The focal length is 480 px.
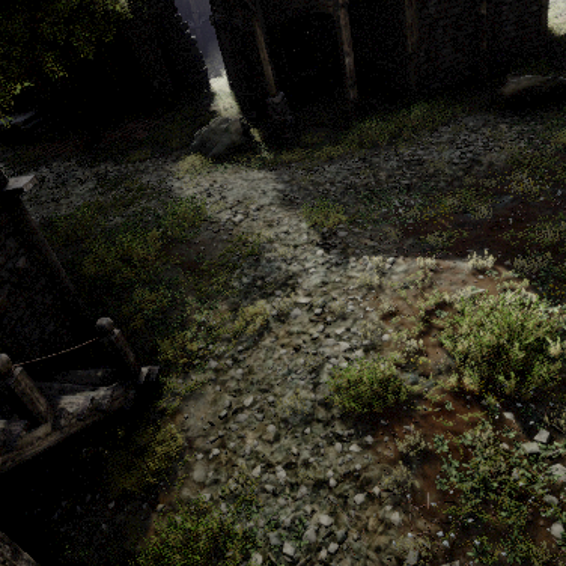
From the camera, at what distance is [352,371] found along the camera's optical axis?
323 inches

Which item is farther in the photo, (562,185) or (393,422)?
(562,185)

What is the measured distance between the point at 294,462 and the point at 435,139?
11.1 metres

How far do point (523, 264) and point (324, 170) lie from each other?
6718 mm

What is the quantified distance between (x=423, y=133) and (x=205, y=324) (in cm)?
950

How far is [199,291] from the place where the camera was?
10998 millimetres

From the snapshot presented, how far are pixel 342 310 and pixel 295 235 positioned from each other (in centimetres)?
324

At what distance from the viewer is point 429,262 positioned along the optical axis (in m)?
10.0

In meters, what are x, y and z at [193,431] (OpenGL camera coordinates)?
(-1.52, -2.47, -8.17)

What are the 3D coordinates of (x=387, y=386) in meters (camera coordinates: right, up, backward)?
(1.67, -1.64, -7.99)

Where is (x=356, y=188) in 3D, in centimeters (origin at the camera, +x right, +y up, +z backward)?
(204, 269, -1358)

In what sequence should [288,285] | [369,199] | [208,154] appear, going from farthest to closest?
[208,154] → [369,199] → [288,285]

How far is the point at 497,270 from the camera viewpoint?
9622 mm

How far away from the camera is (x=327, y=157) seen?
15.5 metres

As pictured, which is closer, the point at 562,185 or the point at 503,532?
the point at 503,532

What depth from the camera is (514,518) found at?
605cm

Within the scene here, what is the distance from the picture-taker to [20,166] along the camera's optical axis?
2016 cm

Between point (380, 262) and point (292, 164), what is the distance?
236 inches

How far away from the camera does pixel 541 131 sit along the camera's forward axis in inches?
535

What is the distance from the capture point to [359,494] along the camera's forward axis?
6.77 meters

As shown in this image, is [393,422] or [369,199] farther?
[369,199]

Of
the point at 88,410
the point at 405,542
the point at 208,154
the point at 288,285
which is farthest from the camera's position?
the point at 208,154

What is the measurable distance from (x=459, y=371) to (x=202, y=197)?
357 inches
